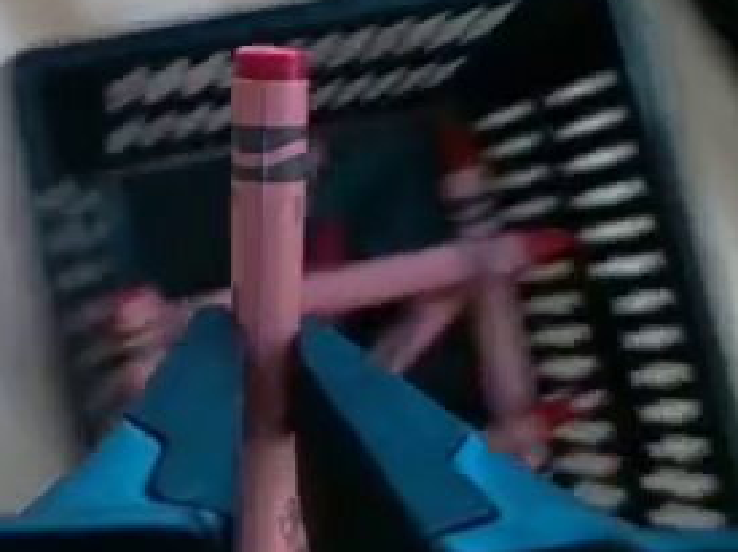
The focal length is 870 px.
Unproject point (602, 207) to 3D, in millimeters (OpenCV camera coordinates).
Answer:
(43, -14, 177)

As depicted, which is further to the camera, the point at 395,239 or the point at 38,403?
the point at 395,239

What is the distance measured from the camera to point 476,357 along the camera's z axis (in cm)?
20.1

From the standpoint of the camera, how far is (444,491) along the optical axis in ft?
0.227

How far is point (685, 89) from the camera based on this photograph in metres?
0.228

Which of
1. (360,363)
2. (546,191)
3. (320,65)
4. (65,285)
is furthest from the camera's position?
(546,191)

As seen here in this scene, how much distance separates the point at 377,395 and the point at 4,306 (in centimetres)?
11.7

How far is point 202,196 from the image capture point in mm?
183

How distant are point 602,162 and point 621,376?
42mm

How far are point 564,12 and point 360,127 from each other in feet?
0.165

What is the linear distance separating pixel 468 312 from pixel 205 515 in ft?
0.469

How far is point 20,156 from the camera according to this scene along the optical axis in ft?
0.414

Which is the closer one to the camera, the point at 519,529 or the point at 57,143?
the point at 519,529

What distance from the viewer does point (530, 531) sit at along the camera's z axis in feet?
0.213

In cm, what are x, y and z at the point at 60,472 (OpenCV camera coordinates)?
(-6.5, 4.2, 17.8)

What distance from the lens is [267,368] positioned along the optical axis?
0.327ft

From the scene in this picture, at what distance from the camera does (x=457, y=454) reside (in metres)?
0.076
